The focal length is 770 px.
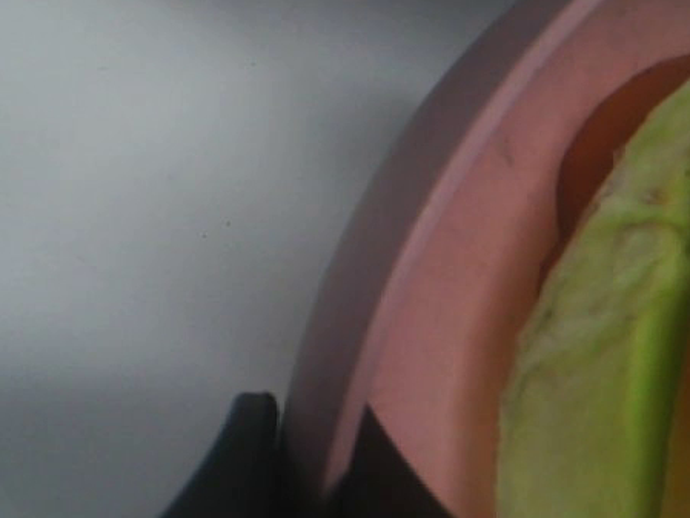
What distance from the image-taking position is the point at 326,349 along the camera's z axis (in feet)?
0.341

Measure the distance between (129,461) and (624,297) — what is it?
16.8 cm

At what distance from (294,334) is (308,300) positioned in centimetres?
1.3

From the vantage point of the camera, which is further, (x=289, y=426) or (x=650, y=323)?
(x=650, y=323)

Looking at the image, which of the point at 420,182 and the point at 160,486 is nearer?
the point at 420,182

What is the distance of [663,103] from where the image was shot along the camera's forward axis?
0.141 m

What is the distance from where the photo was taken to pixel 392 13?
0.266 metres

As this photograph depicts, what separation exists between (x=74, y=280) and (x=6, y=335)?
0.079 feet

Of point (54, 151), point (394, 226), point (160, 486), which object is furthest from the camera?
point (160, 486)

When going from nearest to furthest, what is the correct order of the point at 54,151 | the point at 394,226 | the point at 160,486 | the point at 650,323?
the point at 394,226 < the point at 650,323 < the point at 54,151 < the point at 160,486

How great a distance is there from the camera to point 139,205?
0.229 meters

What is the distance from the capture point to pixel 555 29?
4.01 inches

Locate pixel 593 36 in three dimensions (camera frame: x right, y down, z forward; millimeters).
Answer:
(44, -40, 140)

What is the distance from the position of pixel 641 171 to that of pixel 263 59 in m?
0.137

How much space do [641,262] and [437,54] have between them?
15.8cm

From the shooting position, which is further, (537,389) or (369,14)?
(369,14)

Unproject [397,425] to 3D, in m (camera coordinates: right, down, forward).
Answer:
(0.009, 0.030, 0.138)

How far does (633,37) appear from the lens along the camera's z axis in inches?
5.67

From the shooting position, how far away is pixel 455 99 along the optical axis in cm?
10.8

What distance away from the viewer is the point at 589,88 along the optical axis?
145 mm

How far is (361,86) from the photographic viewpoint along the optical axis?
265 millimetres

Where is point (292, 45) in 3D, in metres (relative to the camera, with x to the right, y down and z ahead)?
(-0.017, -0.069, 0.247)
